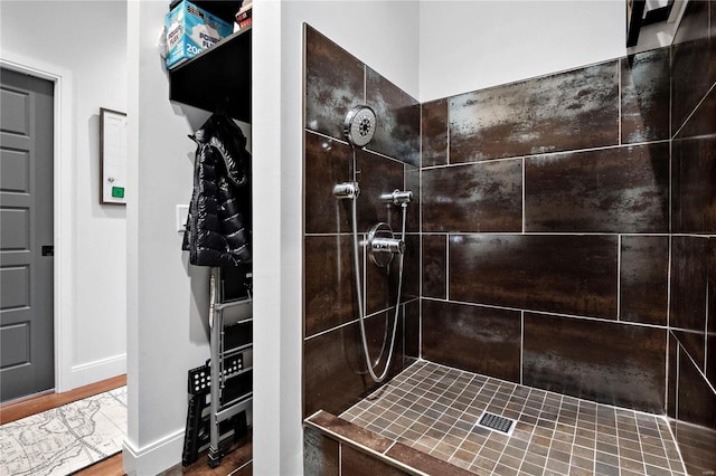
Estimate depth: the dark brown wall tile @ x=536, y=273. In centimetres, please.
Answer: 151 centimetres
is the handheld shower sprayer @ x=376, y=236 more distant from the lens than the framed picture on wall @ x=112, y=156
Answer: nope
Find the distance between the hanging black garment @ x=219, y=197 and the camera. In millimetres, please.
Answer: 1527 millimetres
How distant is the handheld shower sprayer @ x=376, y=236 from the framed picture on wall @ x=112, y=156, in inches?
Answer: 73 inches
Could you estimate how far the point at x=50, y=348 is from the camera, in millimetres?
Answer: 2218 millimetres
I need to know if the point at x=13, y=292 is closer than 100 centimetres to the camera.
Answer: nope
